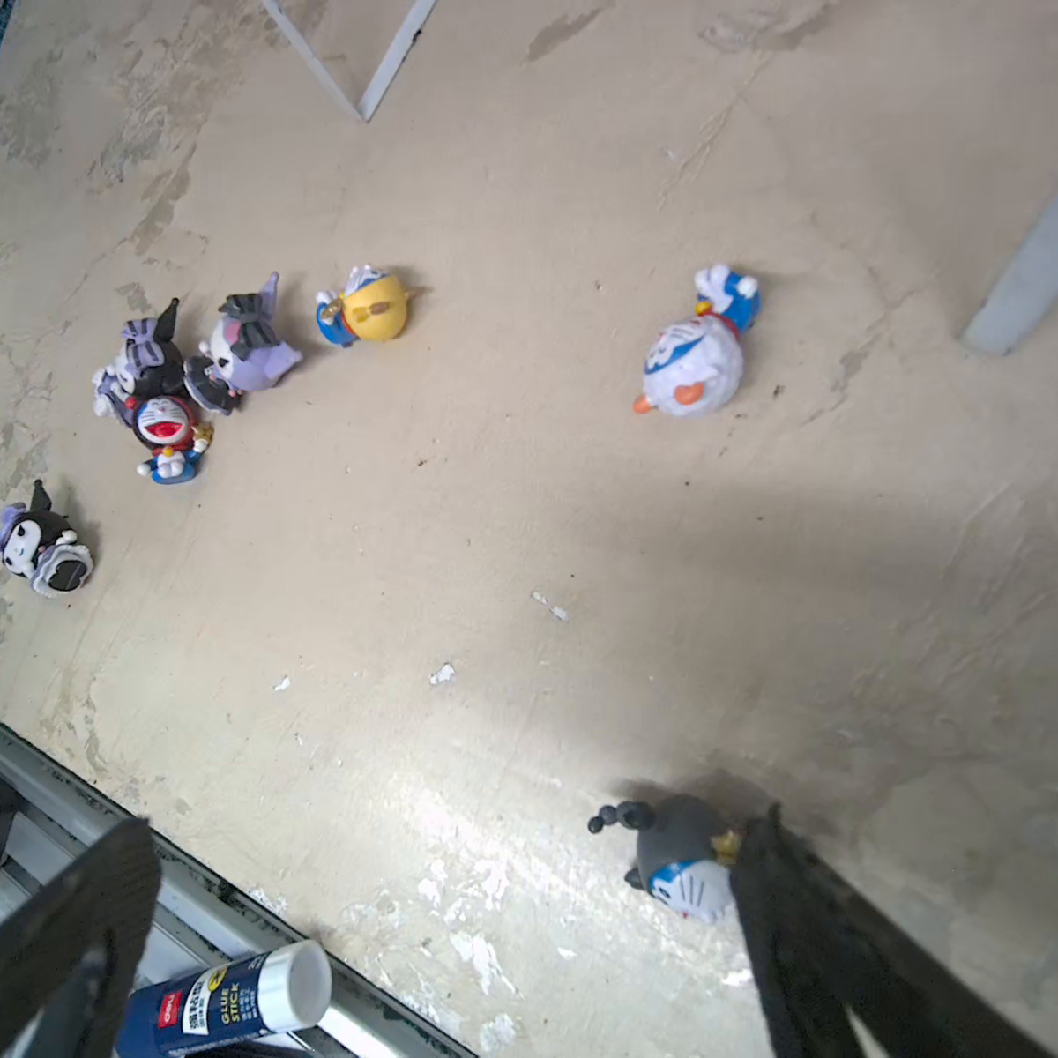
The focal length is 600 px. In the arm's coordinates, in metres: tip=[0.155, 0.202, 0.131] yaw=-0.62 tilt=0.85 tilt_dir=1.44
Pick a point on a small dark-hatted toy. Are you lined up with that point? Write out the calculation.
Small dark-hatted toy: at (31, 545)
Spot straight below the gripper: (612, 770)
Gap right in the image ≈ -0.301 m
Gap up in the image ≈ 0.097 m
Image right, in the arm's axes = (cos(yaw), sin(yaw)) = (cos(-0.62), sin(-0.62)) = (0.814, -0.581)
Image up, in the arm's axes = (-sin(yaw), cos(yaw)) = (0.581, 0.814)
Move = gap right * image right + gap up * image up = -0.301 * (0.814, -0.581) + 0.097 * (0.581, 0.814) = (-0.189, 0.254) m
Goal = tip + move = (0.155, 0.202) + (-0.189, 0.254) = (-0.034, 0.456) m
Distance to move = sqrt((-0.189)^2 + 0.254^2) = 0.317 m
Lined up (within 0.02 m)? 0.317 >= 0.02, so no
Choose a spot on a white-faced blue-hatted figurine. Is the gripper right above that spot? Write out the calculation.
White-faced blue-hatted figurine: at (696, 365)
Spot straight below the gripper: (612, 770)
Gap right in the image ≈ 0.041 m
Gap up in the image ≈ 0.113 m
Image right, in the arm's axes = (cos(yaw), sin(yaw)) = (cos(-0.62), sin(-0.62)) = (0.814, -0.581)
Image up, in the arm's axes = (-sin(yaw), cos(yaw)) = (0.581, 0.814)
Move = gap right * image right + gap up * image up = 0.041 * (0.814, -0.581) + 0.113 * (0.581, 0.814) = (0.099, 0.068) m
Goal = tip + move = (0.155, 0.202) + (0.099, 0.068) = (0.254, 0.270) m
Distance to move = sqrt(0.099^2 + 0.068^2) = 0.120 m
Lined up (within 0.02 m)? 0.120 >= 0.02, so no
